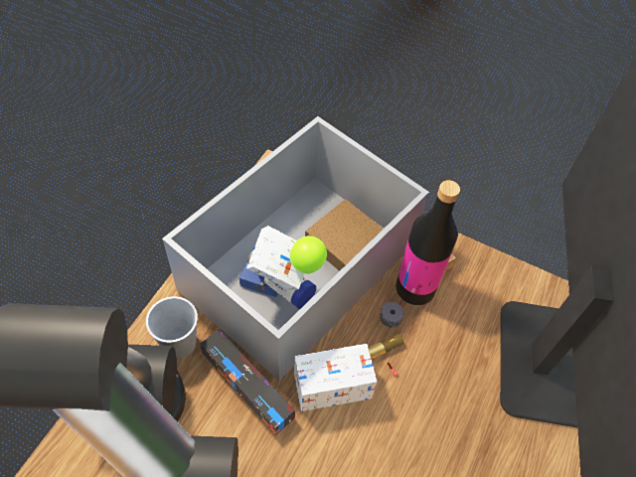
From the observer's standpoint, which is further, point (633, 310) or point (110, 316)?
point (633, 310)

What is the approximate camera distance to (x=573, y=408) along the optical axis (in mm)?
1097

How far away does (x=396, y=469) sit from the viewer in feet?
3.405

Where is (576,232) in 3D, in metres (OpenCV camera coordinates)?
(0.436, -0.011, 1.099)

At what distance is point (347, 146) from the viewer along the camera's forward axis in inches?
47.42

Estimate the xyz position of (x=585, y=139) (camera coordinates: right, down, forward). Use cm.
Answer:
(103.1, -38.0, 250.9)

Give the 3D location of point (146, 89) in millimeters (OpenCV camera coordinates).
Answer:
(-671, -581, 2551)

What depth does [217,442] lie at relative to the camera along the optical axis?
0.773 metres

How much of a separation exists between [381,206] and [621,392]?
558 mm

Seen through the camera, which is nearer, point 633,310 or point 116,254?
point 633,310

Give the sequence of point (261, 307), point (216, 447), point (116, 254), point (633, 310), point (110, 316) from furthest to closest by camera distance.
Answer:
point (116, 254)
point (261, 307)
point (633, 310)
point (216, 447)
point (110, 316)

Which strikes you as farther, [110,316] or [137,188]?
[137,188]

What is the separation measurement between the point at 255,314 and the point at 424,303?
36.2 cm

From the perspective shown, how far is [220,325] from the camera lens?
1.147 m

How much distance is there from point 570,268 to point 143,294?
136.9 centimetres

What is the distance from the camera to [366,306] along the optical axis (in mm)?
1198

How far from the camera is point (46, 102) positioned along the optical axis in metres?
2.489

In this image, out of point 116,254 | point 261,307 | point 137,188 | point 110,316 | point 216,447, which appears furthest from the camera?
point 137,188

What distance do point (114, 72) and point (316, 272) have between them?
1748mm

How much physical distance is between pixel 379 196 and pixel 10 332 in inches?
29.26

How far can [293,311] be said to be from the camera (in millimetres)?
1182

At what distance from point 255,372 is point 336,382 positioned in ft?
0.455

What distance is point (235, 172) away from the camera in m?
2.342
